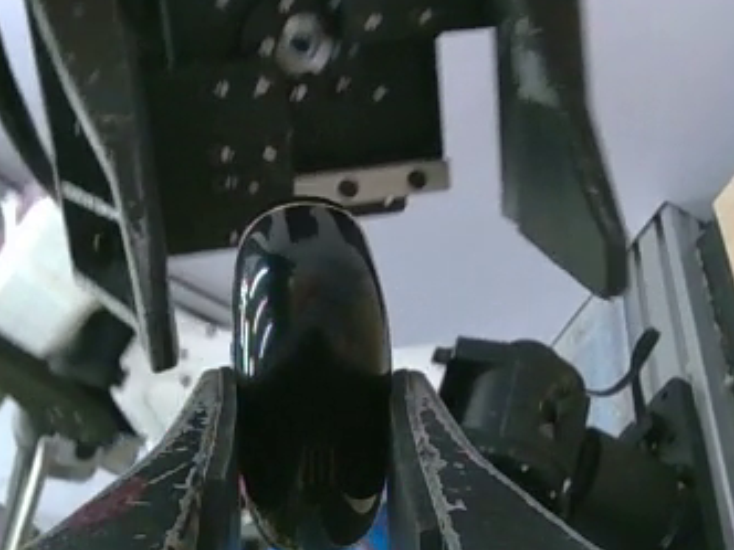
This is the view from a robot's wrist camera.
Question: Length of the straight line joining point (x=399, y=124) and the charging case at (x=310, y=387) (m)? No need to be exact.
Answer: 0.15 m

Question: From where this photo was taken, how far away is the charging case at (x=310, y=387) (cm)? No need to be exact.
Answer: 13 cm

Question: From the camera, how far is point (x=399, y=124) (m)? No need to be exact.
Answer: 0.27 m

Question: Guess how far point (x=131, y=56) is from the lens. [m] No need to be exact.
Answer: 0.21 m

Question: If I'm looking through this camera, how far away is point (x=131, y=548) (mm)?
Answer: 81 mm

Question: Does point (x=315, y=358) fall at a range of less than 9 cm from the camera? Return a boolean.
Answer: False

